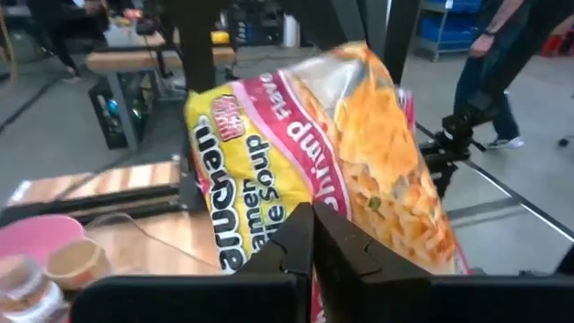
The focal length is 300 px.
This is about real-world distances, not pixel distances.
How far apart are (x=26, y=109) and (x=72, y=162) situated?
145.6 cm

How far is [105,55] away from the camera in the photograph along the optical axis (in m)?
1.631

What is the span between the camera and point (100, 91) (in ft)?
7.009

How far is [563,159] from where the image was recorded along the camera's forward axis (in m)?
2.323

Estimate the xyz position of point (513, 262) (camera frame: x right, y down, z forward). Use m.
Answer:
(1.187, 0.529, 1.513)

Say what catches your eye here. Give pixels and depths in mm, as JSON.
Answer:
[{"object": "packet", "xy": [300, 192], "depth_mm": 111}]

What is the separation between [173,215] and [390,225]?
0.535 meters

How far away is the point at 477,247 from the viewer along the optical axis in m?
1.595

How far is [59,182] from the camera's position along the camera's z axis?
0.658m

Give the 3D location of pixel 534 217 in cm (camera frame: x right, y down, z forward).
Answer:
(153.6, 34.4, 179.3)

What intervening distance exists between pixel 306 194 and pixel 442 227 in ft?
0.185

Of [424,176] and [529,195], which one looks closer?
[424,176]

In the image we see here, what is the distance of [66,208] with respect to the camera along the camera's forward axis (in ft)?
1.887

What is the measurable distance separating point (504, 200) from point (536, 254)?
0.446 m

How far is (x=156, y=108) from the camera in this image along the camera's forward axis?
2.485 meters

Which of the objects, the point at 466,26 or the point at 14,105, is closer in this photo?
the point at 14,105

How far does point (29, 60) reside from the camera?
158.05 inches

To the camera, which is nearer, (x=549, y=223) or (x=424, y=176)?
(x=424, y=176)
